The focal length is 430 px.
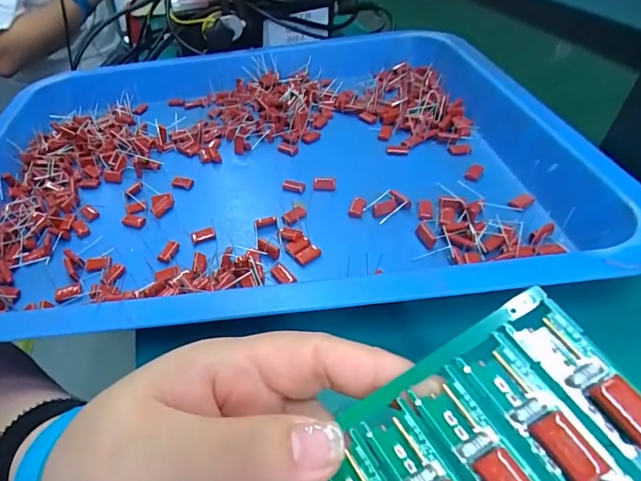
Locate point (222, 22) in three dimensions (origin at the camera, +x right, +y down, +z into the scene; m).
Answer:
(-0.101, -0.221, 0.427)

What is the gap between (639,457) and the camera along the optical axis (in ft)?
0.39

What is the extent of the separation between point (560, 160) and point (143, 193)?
28.3 cm

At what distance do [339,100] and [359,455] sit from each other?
33.4 cm

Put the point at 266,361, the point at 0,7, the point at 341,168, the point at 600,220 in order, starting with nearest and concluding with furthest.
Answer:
1. the point at 266,361
2. the point at 600,220
3. the point at 341,168
4. the point at 0,7

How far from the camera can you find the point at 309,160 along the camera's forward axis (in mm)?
338

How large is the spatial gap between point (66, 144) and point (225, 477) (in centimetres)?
33.0

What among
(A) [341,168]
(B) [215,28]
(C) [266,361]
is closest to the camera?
(C) [266,361]

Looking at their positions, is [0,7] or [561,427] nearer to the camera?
[561,427]

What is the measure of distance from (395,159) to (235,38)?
236 millimetres

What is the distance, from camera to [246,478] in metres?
0.12

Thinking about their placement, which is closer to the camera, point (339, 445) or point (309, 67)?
point (339, 445)

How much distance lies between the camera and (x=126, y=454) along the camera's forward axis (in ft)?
0.38

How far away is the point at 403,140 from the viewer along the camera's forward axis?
35.8 centimetres

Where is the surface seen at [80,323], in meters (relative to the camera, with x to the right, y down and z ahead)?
(-0.115, 0.040, 0.190)

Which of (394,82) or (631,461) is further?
(394,82)

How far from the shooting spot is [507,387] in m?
0.13

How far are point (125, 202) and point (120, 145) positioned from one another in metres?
0.08

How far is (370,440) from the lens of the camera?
12.8cm

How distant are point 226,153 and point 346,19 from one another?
278mm

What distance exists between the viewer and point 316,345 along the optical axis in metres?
0.14

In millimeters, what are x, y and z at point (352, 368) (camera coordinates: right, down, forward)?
(9, 41, 139)

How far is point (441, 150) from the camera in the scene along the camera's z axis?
358mm
